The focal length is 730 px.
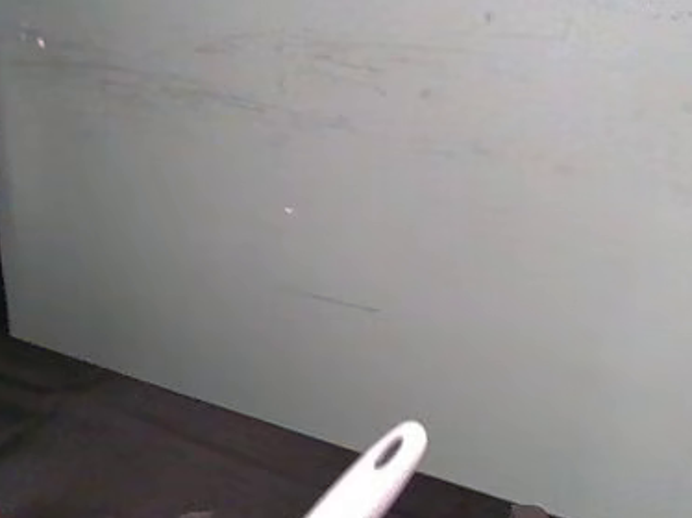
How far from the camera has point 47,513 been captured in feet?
1.26

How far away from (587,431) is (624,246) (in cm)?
19.8

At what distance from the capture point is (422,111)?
2.257 ft

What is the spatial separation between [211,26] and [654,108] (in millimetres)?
425

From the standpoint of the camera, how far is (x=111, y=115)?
2.685ft

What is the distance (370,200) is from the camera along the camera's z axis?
28.96 inches

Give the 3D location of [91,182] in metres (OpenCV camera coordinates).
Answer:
(-0.305, -0.092, 0.859)

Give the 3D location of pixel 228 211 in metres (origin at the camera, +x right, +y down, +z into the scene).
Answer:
(-0.130, -0.052, 0.801)

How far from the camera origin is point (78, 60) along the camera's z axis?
811mm

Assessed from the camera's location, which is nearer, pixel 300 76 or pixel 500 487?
pixel 300 76

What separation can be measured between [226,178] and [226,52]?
133 mm

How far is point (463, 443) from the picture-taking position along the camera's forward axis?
0.79 meters

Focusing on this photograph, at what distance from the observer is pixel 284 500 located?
405 mm

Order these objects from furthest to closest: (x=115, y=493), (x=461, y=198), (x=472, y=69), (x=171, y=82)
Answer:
(x=171, y=82) → (x=461, y=198) → (x=472, y=69) → (x=115, y=493)

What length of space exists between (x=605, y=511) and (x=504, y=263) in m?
0.29

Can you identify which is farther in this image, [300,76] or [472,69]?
[300,76]

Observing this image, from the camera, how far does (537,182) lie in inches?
26.40

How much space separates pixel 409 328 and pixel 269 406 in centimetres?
21.6

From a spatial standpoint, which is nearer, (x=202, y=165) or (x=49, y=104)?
(x=202, y=165)

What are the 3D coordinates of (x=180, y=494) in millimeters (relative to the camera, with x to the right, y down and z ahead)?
(-93, 133, 404)

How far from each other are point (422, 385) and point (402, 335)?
61 millimetres

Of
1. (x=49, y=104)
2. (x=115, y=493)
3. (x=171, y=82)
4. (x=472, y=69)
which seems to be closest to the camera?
(x=115, y=493)

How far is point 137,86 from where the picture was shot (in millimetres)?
793
